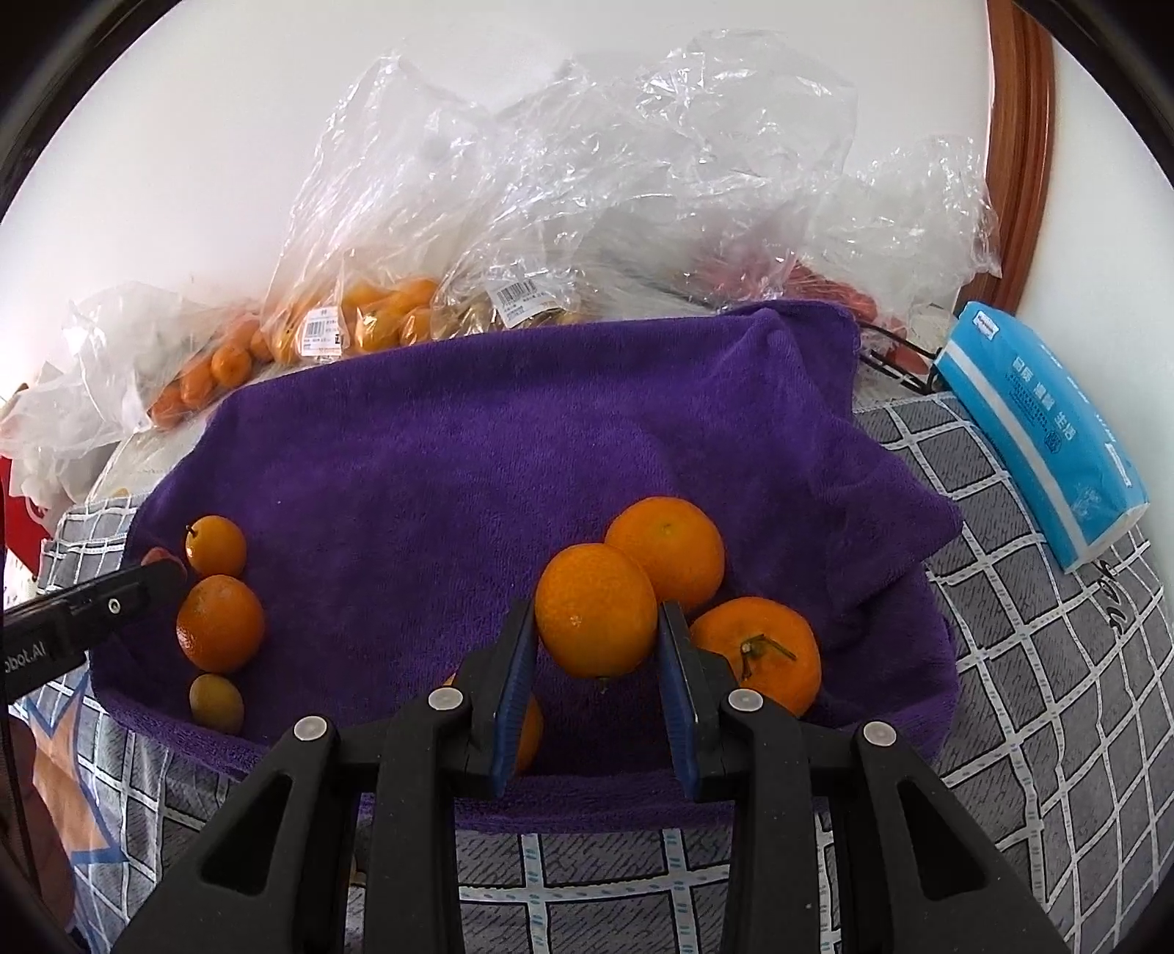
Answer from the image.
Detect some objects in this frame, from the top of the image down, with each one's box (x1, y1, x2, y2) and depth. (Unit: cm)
clear plastic bag: [437, 32, 855, 337], 18.7 cm
clear plastic bag: [263, 56, 500, 364], 23.6 cm
clear plastic bag: [784, 138, 1000, 336], 24.8 cm
purple towel: [92, 302, 960, 831], 18.7 cm

